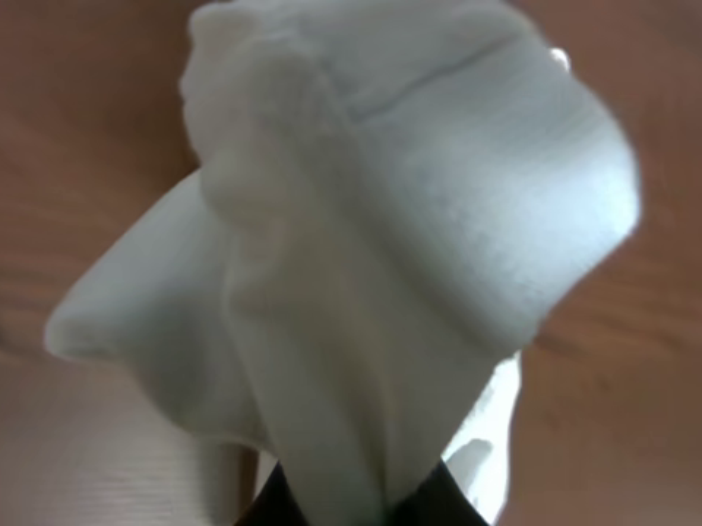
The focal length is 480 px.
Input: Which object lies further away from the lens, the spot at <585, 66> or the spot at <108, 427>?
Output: the spot at <585, 66>
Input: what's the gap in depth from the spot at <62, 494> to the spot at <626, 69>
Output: 88 mm
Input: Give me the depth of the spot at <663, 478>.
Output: 280 mm
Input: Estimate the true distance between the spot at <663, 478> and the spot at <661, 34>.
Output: 275 mm
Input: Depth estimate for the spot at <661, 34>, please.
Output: 291 mm
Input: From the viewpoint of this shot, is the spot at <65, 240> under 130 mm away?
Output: no
